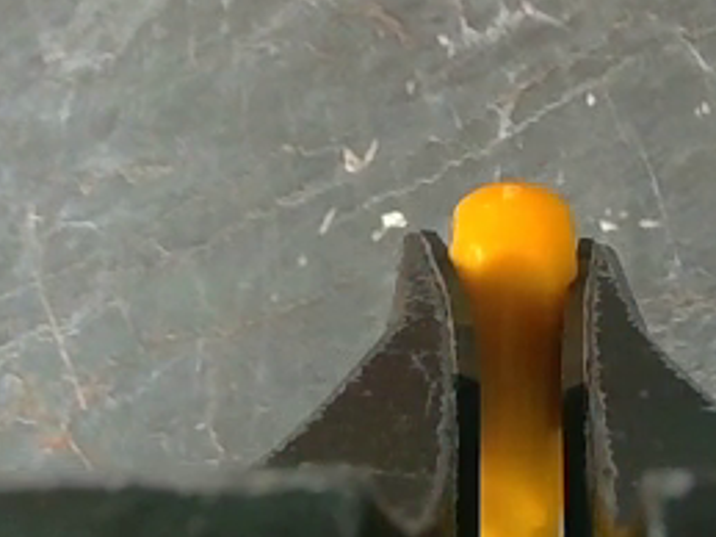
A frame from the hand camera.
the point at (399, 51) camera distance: 30 cm
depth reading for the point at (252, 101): 34 cm
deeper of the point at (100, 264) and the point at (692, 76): The point at (100, 264)
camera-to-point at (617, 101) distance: 25 cm
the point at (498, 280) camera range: 12 cm
